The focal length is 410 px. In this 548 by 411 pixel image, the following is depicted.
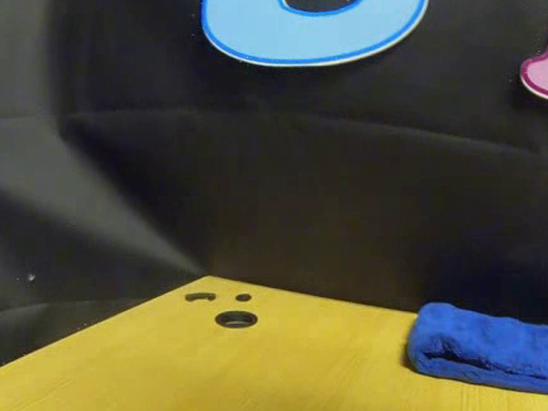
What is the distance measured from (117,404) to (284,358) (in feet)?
0.620

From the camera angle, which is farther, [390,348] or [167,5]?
[167,5]

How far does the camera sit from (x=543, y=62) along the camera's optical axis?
347 millimetres

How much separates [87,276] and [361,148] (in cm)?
52.7

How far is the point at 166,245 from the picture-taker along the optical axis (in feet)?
2.140

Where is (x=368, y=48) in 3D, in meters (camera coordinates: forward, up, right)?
(0.425, 0.210, 0.096)

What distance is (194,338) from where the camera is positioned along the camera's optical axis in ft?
1.493

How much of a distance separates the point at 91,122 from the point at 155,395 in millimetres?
511

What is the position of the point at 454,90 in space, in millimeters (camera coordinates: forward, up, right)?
(405, 156, 192)

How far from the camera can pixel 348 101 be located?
1.510ft

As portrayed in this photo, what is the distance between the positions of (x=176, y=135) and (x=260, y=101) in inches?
5.67

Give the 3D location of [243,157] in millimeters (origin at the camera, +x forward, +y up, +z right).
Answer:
(541, 74, -43)

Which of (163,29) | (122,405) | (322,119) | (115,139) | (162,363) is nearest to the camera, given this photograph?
(122,405)

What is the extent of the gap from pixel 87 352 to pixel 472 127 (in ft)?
1.725

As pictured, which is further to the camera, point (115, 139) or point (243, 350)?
point (115, 139)

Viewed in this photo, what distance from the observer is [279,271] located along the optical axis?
575mm

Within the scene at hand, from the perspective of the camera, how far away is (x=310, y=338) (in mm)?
453

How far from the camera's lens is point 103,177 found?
25.65 inches

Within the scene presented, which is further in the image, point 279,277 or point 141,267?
point 141,267

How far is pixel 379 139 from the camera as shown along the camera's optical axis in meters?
0.458

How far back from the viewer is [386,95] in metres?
0.439

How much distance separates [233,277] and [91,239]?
27.2 centimetres

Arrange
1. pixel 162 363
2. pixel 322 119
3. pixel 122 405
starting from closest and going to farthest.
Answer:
pixel 122 405, pixel 162 363, pixel 322 119
